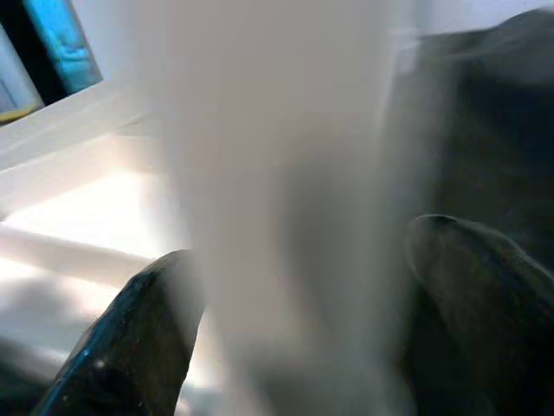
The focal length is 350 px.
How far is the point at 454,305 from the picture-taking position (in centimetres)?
8.0

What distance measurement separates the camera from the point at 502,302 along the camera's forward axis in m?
0.07

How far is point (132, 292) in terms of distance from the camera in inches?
3.02

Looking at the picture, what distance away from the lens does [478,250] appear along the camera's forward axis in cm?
7.4

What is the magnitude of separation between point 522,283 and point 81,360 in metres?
0.08

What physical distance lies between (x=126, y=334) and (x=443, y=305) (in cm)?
7.2

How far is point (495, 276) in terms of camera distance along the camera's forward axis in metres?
0.07

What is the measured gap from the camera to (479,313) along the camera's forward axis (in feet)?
0.23

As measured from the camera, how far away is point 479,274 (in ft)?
0.23

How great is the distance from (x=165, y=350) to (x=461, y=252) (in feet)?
0.22

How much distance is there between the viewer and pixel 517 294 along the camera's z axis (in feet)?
0.21

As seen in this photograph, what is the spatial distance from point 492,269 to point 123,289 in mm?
82

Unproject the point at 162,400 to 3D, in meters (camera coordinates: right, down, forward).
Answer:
(-0.028, 0.047, 0.084)

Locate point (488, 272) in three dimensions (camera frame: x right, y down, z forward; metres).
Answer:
(0.042, 0.014, 0.070)

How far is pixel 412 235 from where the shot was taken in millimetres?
100

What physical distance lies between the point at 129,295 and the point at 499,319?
75 mm

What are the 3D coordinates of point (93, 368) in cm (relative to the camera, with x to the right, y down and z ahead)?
(-3.0, 2.7, 5.6)
